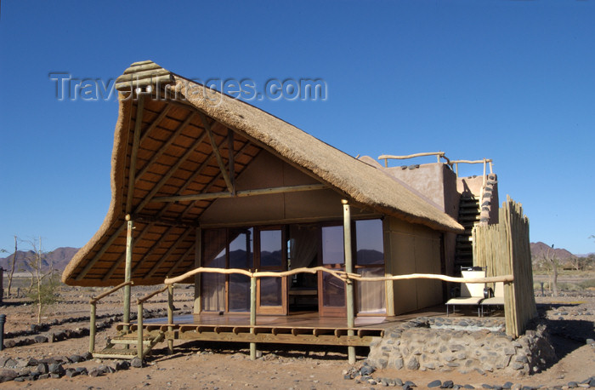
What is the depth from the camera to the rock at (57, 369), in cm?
721.5
